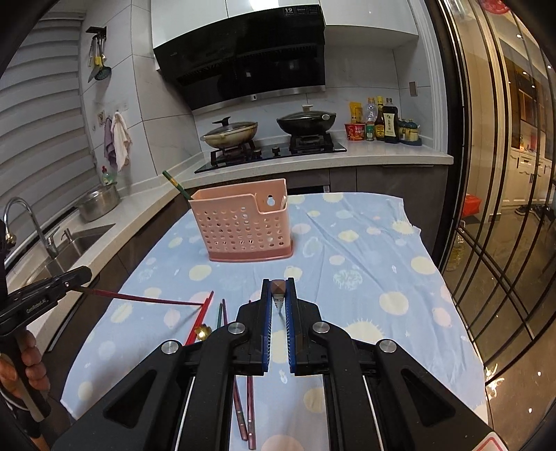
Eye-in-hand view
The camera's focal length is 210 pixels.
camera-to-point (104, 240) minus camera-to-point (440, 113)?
-7.4 inches

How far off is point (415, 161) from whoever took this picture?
30.9 inches

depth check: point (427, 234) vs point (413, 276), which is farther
point (427, 234)

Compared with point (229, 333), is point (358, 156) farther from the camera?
yes

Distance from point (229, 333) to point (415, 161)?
39.9 inches

